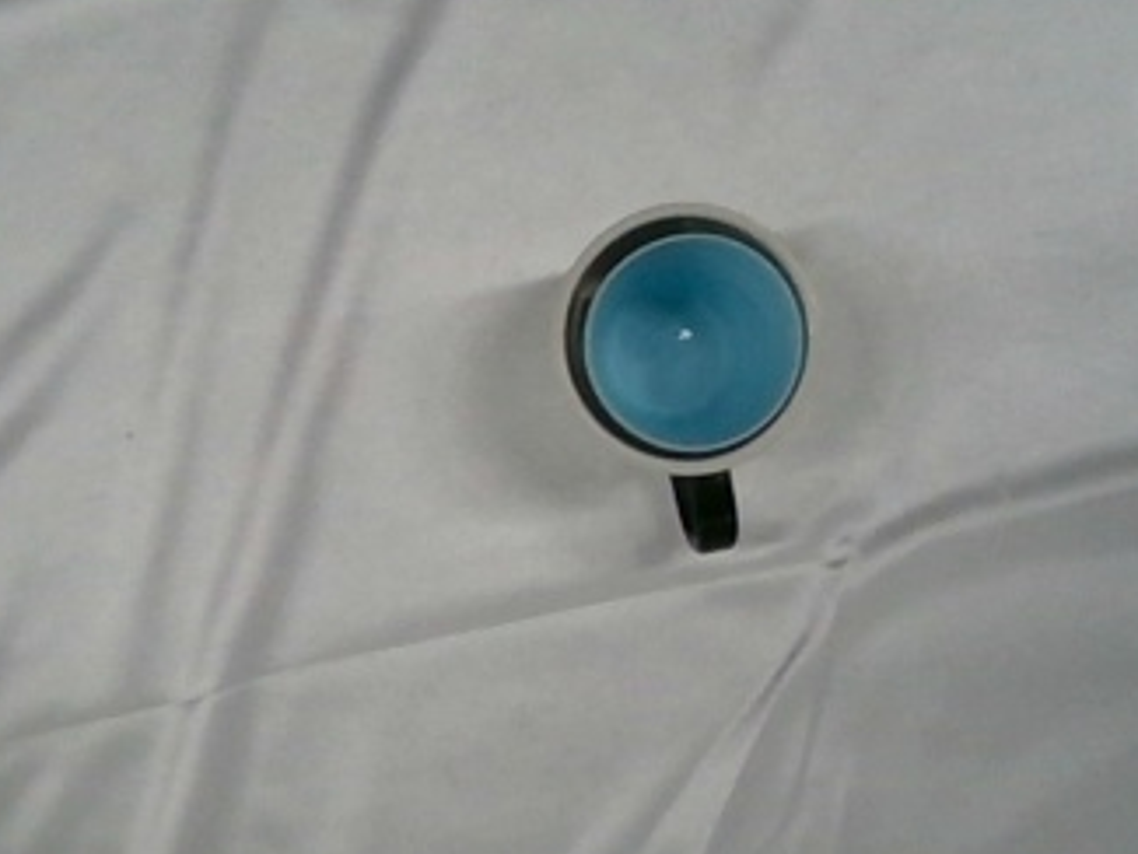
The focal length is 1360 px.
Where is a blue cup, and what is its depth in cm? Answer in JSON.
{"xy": [684, 309], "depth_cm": 48.1}
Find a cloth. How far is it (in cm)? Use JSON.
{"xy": [194, 607], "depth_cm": 57.2}
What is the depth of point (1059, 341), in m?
0.551
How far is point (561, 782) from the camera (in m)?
0.566
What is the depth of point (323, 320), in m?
0.567
